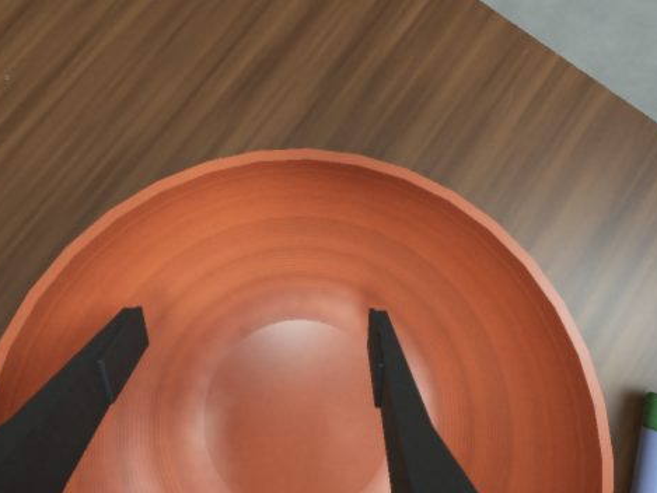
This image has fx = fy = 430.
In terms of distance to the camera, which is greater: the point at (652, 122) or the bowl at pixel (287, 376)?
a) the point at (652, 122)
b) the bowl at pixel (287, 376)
a)
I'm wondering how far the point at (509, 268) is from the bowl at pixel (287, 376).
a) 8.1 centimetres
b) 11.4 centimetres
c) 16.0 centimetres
a)
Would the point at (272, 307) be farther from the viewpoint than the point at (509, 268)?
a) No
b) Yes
b)
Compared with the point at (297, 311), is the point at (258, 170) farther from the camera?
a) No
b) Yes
a)
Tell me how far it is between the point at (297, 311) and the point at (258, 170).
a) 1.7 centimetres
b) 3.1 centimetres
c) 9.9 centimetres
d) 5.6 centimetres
d)
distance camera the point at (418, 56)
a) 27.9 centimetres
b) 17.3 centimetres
b)
